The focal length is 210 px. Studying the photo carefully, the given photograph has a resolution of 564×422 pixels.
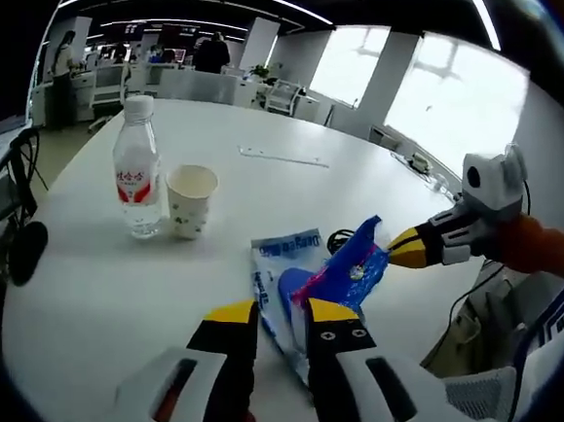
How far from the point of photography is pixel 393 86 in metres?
2.22

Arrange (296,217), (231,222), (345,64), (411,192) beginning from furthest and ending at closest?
1. (345,64)
2. (411,192)
3. (296,217)
4. (231,222)

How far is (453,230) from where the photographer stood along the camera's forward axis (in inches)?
6.14

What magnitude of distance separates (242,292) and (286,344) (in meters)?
0.08

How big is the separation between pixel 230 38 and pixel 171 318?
6169mm

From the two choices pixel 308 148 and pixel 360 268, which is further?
pixel 308 148

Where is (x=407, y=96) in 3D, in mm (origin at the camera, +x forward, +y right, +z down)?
(2081, 1700, -1550)

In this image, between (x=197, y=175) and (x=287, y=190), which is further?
(x=287, y=190)

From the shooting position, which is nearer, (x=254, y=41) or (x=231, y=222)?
(x=231, y=222)

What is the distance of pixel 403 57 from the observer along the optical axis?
192.4cm

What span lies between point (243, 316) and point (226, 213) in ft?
0.79

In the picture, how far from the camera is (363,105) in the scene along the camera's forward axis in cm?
274.1

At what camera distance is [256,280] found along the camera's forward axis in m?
0.23

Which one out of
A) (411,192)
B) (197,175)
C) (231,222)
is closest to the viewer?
(197,175)

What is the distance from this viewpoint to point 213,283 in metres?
0.22

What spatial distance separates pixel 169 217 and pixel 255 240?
0.440 feet

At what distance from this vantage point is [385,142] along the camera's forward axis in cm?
212.8

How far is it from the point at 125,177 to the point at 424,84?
307.2 cm

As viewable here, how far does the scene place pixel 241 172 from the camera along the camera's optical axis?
430 millimetres

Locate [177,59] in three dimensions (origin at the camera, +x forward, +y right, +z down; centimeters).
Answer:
(210.1, -152.0, -221.1)

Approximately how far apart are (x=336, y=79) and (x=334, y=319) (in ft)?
13.73

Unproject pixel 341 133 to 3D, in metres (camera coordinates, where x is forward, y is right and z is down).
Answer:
(1.223, 0.383, -0.500)

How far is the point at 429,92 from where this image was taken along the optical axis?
179.1cm
